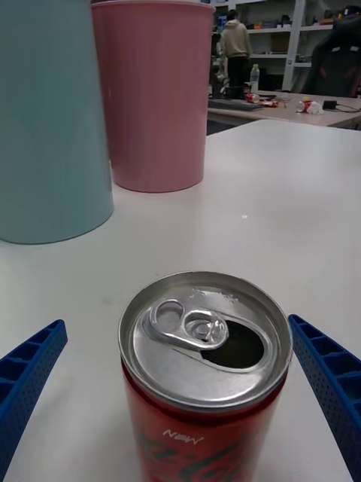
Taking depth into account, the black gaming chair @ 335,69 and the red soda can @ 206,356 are 3.312m apart.
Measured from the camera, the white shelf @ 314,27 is 5.442m away.
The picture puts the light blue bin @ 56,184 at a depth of 0.291m.
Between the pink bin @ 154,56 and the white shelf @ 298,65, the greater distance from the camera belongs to the white shelf.
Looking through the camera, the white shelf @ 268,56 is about 6.057m away.
